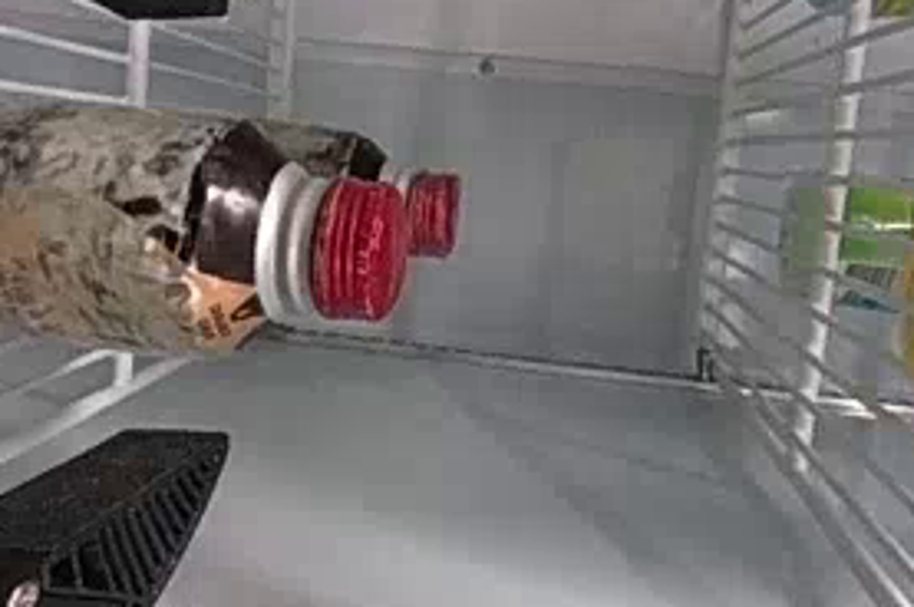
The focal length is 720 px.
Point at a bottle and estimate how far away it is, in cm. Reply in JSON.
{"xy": [123, 229], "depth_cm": 16.8}
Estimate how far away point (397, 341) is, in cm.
45.9
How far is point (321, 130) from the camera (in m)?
0.31
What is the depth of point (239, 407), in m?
0.34
